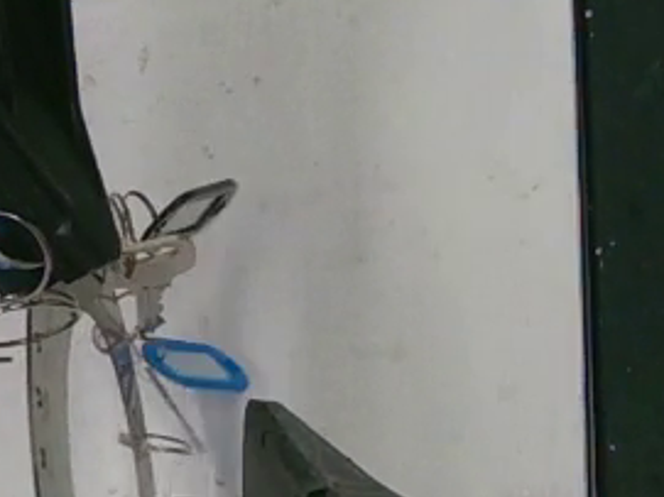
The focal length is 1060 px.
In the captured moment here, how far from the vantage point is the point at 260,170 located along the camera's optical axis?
0.400 metres

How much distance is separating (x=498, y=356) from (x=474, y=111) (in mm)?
89

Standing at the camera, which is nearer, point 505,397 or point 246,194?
point 505,397

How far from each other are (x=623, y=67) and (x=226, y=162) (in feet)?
0.463

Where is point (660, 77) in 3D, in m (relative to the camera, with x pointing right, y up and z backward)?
(0.109, 0.058, -0.399)

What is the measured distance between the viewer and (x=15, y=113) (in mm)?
159

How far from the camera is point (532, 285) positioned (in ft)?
1.252

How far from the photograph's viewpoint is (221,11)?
41.9 cm

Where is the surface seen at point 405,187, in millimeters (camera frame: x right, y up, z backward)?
(24, 21, -394)

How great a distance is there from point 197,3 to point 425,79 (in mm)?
93

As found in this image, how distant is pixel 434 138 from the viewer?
399 millimetres

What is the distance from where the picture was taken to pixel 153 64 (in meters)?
0.415

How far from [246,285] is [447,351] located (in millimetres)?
73

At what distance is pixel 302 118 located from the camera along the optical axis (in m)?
0.404

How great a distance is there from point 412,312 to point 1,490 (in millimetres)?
161

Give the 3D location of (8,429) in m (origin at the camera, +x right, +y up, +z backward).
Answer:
(-0.119, -0.067, -0.378)

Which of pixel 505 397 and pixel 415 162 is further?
pixel 415 162

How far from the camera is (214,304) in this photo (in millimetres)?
386

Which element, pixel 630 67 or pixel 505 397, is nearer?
pixel 505 397

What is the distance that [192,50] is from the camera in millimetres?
415

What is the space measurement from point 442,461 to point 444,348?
0.125 ft
